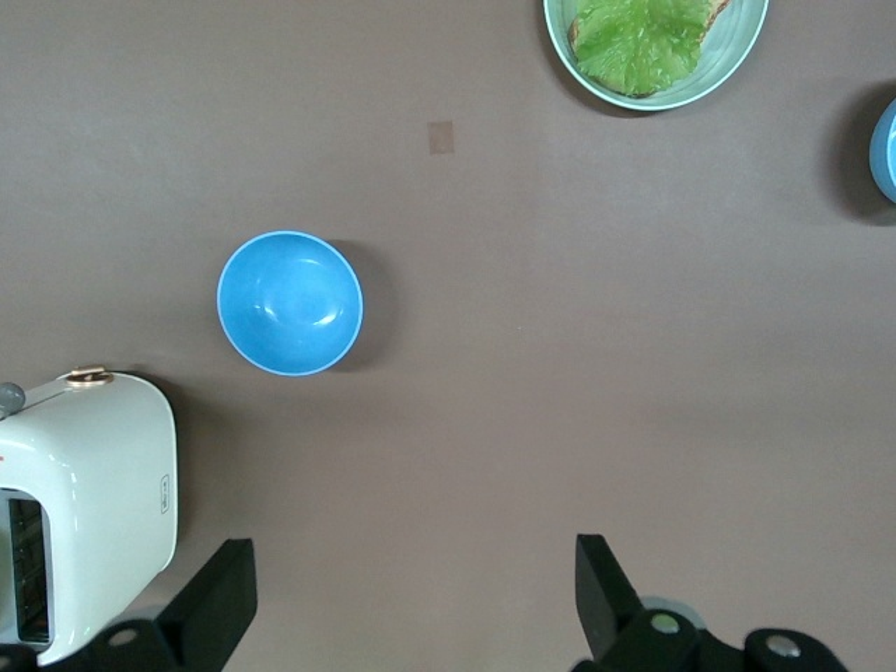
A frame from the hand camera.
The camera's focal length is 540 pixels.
The blue bowl @ (290, 301) stays where it is. Does the toaster @ (88, 441) need to be moved left or right to reach it?
Answer:
Right
To get to the blue bowl @ (290, 301), does the toaster @ (88, 441) need to travel up or down in the frame?
Answer:
Up
